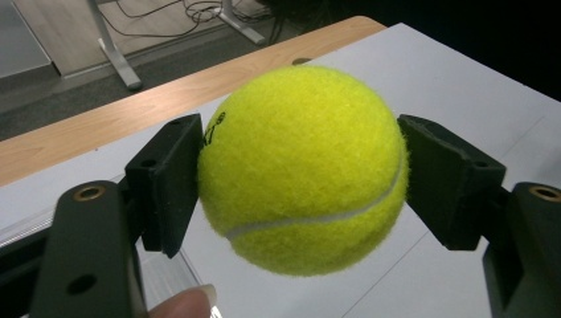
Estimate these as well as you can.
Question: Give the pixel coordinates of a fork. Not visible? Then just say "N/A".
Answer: N/A

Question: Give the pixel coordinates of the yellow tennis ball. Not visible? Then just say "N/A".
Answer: (303, 170)

